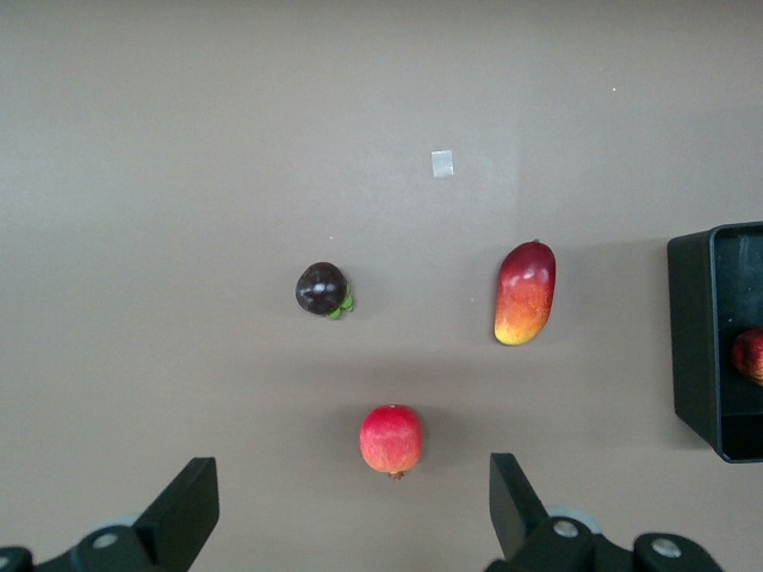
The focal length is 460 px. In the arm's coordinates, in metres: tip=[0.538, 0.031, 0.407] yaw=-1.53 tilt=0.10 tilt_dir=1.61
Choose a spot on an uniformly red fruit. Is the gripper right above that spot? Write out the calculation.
Uniformly red fruit: at (390, 429)
Spot straight below the gripper: (409, 311)
Error right in the image ≈ -0.020 m
Error up in the image ≈ -0.128 m
Image right, in the arm's axes = (cos(yaw), sin(yaw)) = (cos(-1.53), sin(-1.53)) = (0.041, -0.999)
Image up, in the arm's axes = (-sin(yaw), cos(yaw)) = (0.999, 0.041)
Move = error right × image right + error up × image up = -0.020 × (0.041, -0.999) + (-0.128) × (0.999, 0.041) = (-0.129, 0.015) m
Goal = tip + move = (0.538, 0.031) + (-0.129, 0.015) = (0.409, 0.046) m
Distance to move = √((-0.129)² + 0.015²) = 0.130 m
Lined up (within 0.02 m)? 0.130 ≥ 0.02, so no
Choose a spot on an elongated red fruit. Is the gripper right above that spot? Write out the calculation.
Elongated red fruit: at (528, 268)
Spot straight below the gripper: (409, 311)
Error right in the image ≈ 0.134 m
Error up in the image ≈ 0.054 m
Image right, in the arm's axes = (cos(yaw), sin(yaw)) = (cos(-1.53), sin(-1.53)) = (0.041, -0.999)
Image up, in the arm's axes = (-sin(yaw), cos(yaw)) = (0.999, 0.041)
Move = error right × image right + error up × image up = 0.134 × (0.041, -0.999) + 0.054 × (0.999, 0.041) = (0.059, -0.132) m
Goal = tip + move = (0.538, 0.031) + (0.059, -0.132) = (0.597, -0.101) m
Distance to move = √(0.059² + (-0.132)²) = 0.145 m
Lined up (within 0.02 m)? 0.145 ≥ 0.02, so no
